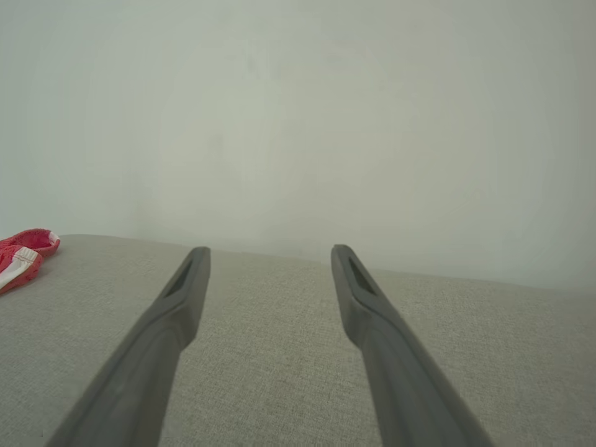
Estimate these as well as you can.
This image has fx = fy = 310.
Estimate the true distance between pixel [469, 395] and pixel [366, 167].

13.3 inches.

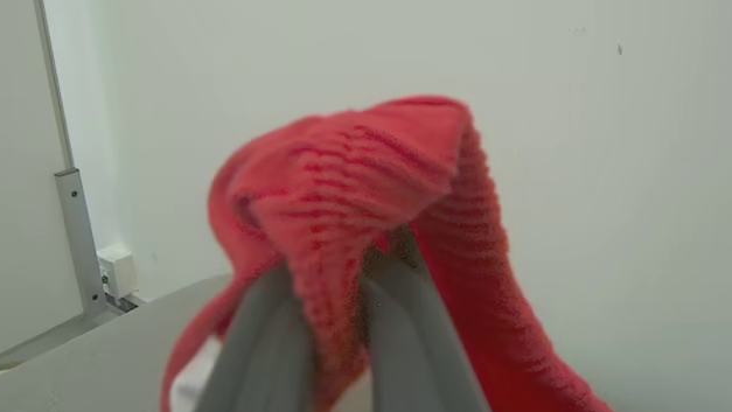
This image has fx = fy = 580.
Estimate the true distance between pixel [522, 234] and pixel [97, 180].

33.5 inches.

